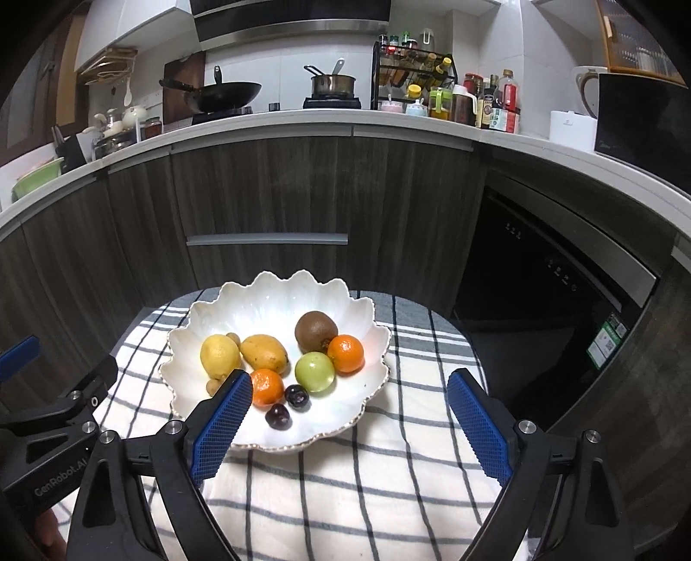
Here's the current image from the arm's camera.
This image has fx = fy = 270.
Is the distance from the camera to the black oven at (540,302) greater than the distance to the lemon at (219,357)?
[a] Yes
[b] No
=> [a]
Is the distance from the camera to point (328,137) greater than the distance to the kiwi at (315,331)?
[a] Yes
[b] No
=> [a]
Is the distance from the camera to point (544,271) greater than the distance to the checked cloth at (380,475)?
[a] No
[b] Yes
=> [b]
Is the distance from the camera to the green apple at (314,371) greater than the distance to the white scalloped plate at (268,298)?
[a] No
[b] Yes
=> [a]
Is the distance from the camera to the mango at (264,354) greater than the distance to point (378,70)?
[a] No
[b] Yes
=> [a]
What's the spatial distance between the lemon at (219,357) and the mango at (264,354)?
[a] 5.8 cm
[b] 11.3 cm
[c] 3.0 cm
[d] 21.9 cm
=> [a]
